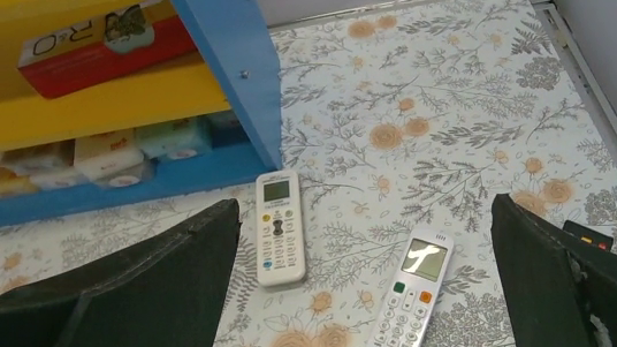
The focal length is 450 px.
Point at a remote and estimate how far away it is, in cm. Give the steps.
Pixel: (393, 346)
Opposite edges: (386, 296), (430, 312)
Size in the image = sqrt((430 - 386)**2 + (312 - 296)**2) = 47 px
True size ~ 4.3 cm
Distance from the camera = focal length * true size / size in the image = 450 * 4.3 / 47 = 41.2 cm
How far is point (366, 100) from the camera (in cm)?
59.3
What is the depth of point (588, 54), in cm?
62.1
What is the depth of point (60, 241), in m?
0.527
